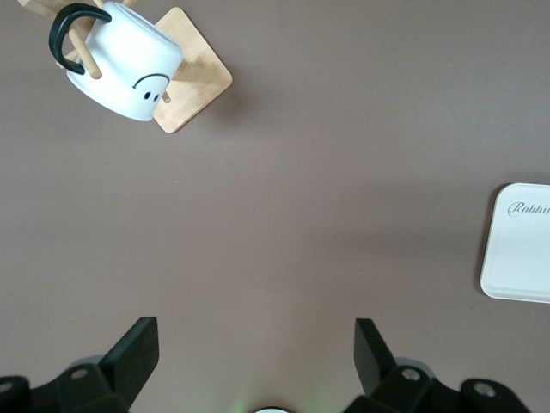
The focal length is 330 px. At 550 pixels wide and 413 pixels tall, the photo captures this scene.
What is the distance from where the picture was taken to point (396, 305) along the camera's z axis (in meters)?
0.656

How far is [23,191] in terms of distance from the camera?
0.667 m

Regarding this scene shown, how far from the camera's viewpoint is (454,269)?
0.636 metres

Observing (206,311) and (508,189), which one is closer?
(508,189)

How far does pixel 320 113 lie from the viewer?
0.601 m

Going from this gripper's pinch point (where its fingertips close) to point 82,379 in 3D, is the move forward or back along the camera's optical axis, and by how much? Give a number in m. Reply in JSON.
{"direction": "back", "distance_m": 0.063}

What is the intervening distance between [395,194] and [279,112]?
262 mm

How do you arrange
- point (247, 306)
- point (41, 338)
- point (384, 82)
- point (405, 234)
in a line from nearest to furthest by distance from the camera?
point (384, 82), point (405, 234), point (247, 306), point (41, 338)

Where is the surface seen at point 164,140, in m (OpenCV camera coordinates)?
(-0.214, -0.131, 0.630)

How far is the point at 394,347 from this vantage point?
67.2 centimetres

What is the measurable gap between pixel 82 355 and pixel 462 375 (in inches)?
31.87

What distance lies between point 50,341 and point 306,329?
561 mm

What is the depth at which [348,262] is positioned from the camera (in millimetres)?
647

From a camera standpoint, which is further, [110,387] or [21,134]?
[21,134]

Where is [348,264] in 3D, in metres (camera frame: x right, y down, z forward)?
(0.137, 0.106, 0.648)

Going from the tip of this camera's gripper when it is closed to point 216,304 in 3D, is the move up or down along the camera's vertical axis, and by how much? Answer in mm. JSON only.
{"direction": "down", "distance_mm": 130}

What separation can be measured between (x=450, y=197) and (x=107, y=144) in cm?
65.6

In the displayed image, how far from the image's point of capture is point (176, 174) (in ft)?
2.099

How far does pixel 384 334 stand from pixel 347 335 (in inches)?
2.91

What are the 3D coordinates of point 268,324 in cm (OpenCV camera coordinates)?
(-1.9, 23.5, 68.2)

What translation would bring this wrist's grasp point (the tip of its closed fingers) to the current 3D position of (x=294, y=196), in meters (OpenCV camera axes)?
(0.042, -0.088, 0.467)

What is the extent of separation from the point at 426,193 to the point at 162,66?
0.495 meters

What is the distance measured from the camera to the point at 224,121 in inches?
24.23

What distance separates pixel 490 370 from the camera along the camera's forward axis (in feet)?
2.188

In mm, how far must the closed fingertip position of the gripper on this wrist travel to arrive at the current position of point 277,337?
559

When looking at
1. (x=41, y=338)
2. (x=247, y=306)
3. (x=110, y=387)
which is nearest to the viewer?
(x=110, y=387)

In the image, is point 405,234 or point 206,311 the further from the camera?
point 206,311
